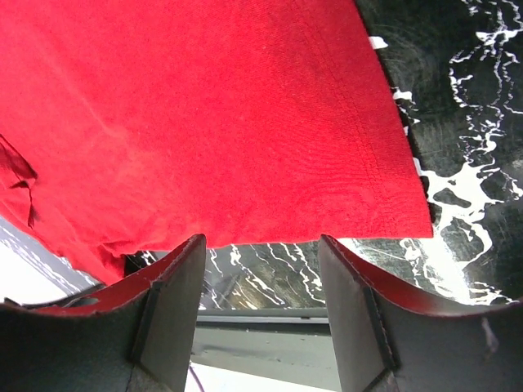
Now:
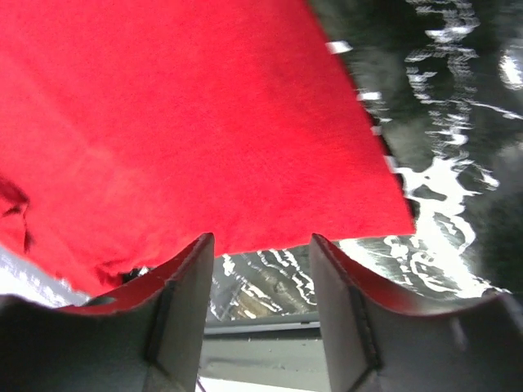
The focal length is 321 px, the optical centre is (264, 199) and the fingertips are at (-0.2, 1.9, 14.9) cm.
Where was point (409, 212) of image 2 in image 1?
[429, 216]
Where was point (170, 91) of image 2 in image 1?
[195, 75]
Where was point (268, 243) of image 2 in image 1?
[280, 237]
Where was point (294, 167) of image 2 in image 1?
[316, 162]
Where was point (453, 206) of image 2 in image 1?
[474, 213]
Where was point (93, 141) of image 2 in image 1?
[110, 120]
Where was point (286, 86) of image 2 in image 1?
[318, 78]
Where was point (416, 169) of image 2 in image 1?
[441, 173]
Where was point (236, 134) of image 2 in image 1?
[260, 124]
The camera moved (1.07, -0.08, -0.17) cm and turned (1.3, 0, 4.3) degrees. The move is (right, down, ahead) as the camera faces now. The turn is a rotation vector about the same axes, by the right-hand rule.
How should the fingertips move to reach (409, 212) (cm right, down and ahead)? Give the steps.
In image 1: (429, 216)
Lens distortion: small
Corrected for the turn = (429, 216) rotated by (-1.3, 0, -4.3) degrees = (430, 211)
Parallax in x = 430 - 409 = 21 px
Pixels from centre = 430 - 264 = 166 px
Depth = (focal length * move right - pixels from centre * move ahead) / parallax = (321 * 1.07 - 166 * (-0.17)) / 21 = (343.47 - (-28.22)) / 21 = 371.69 / 21 = 17.7 cm
Right of the camera = (x - centre x) * depth / focal length = (409 - 264) * 17.7 / 321 = 8.0 cm
Down from the camera = (y - centre y) * depth / focal length = (212 - 199) * 17.7 / 321 = 0.7 cm
From the fingertips = (right, down, depth) - fingertips = (8.0, 0.7, 17.7) - (-0.2, 1.9, 14.9) = (8.2, -1.2, 2.8) cm
Between the fingers? no
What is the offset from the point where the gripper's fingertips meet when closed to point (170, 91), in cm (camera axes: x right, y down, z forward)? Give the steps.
In image 1: (195, 75)
Lens distortion: small
Corrected for the turn = (195, 75) rotated by (-1.3, 0, -4.3) degrees = (187, 89)
Parallax in x = 187 - 170 = 17 px
Pixels from centre = 187 - 264 = -77 px
Depth = (focal length * move right - pixels from centre * move ahead) / parallax = (321 * 1.07 - (-77) * (-0.17)) / 17 = (343.47 - 13.09) / 17 = 330.38 / 17 = 19.4 cm
Right of the camera = (x - centre x) * depth / focal length = (170 - 264) * 19.4 / 321 = -5.7 cm
Down from the camera = (y - centre y) * depth / focal length = (91 - 199) * 19.4 / 321 = -6.5 cm
From the fingertips = (right, down, depth) - fingertips = (-5.7, -6.5, 19.4) - (-0.2, 1.9, 14.9) = (-5.5, -8.4, 4.5) cm
Between the fingers? no
